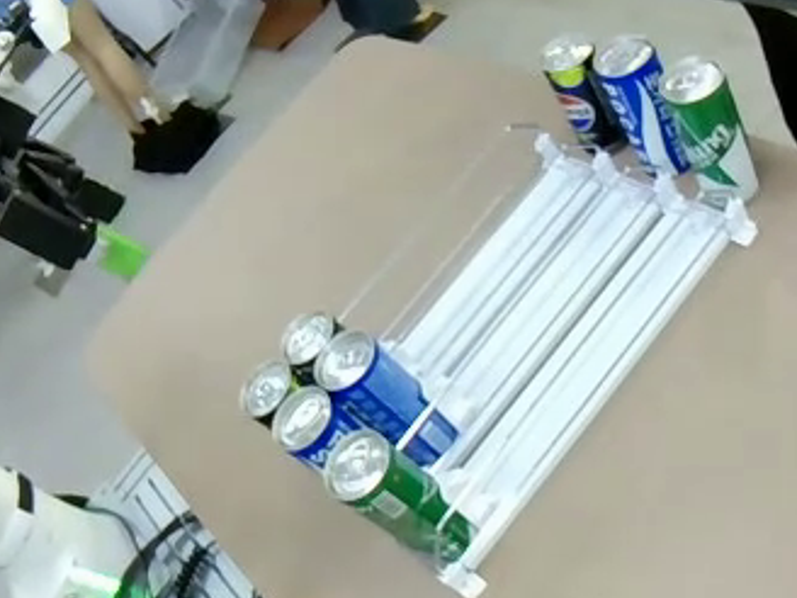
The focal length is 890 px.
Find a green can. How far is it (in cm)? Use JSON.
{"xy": [372, 477], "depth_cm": 57.2}
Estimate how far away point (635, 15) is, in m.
2.36
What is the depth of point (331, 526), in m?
0.76
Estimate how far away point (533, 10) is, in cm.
257.9
